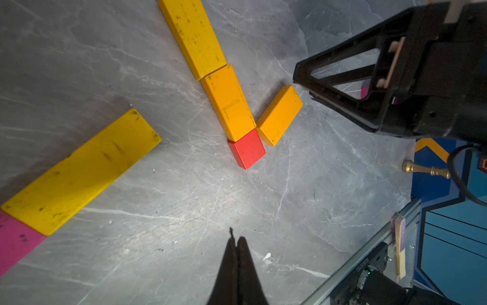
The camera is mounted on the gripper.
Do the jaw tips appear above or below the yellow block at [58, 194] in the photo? Below.
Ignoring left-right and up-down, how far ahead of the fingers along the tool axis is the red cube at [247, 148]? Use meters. Approximately 0.094 meters.
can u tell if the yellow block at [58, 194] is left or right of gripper Left.
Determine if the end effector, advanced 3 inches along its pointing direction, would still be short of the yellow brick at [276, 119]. Yes.
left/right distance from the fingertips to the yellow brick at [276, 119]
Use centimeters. 4.2 centimeters to the right.
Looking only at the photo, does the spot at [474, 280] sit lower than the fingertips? Yes.
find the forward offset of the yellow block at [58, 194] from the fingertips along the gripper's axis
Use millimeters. Approximately 23 millimeters.
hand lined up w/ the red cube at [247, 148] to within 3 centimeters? Yes.
